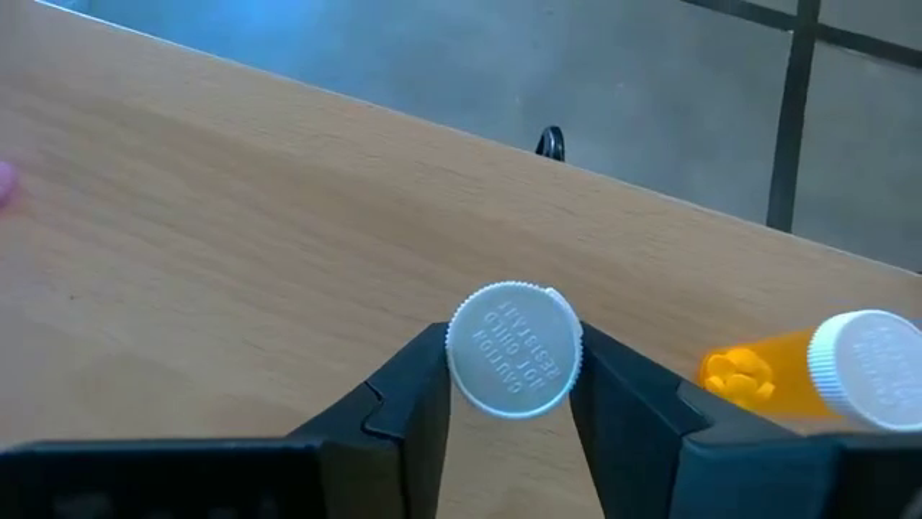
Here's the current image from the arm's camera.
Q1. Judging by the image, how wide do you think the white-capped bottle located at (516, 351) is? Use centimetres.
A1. 2.7 centimetres.

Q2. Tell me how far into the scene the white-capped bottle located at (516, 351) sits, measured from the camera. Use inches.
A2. 3.6 inches.

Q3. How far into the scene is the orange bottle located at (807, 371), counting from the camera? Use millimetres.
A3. 111 millimetres.

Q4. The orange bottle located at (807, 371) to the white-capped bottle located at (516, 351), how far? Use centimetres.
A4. 7.5 centimetres.

